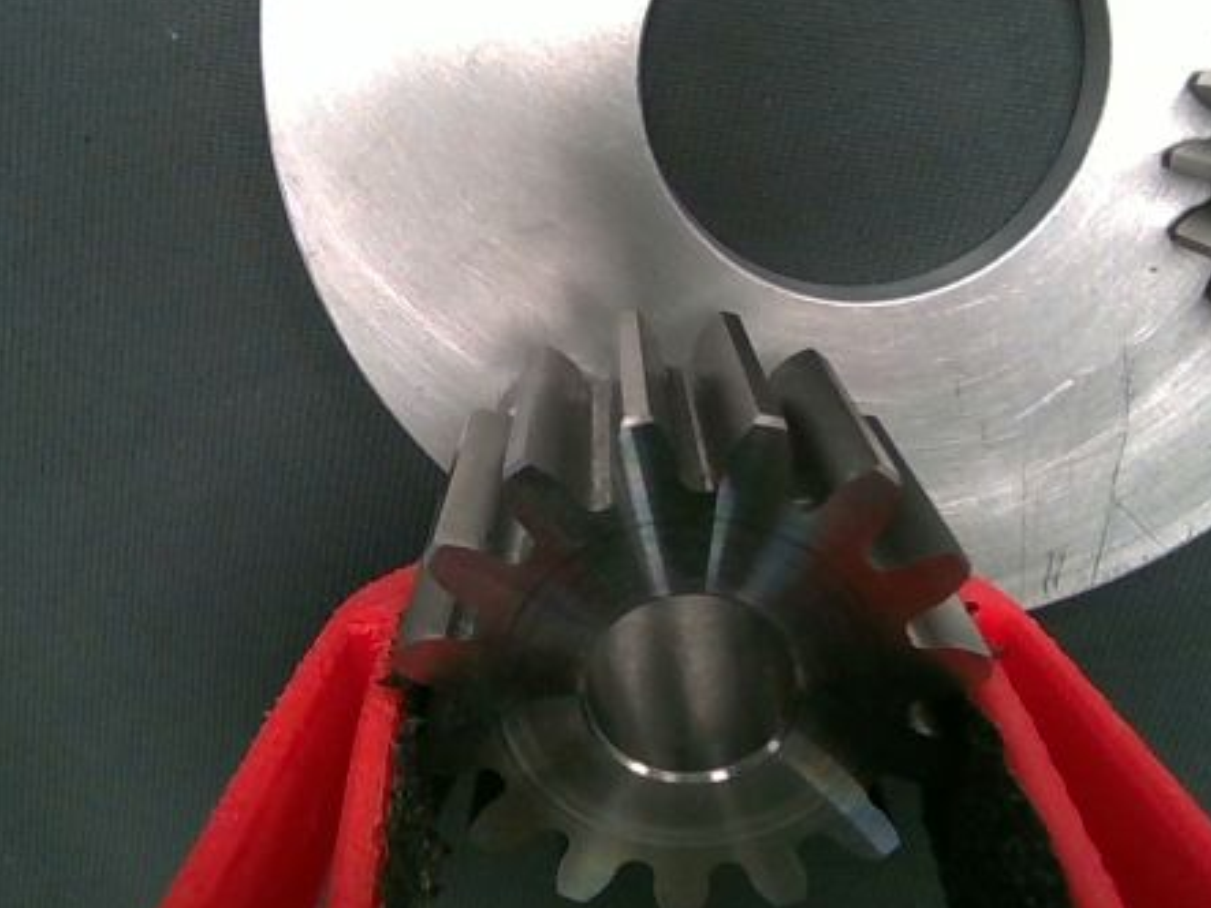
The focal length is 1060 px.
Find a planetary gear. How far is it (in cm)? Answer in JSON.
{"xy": [690, 627], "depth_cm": 7.5}
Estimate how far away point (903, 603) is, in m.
0.073
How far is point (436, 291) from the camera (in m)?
0.124
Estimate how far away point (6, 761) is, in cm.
15.5
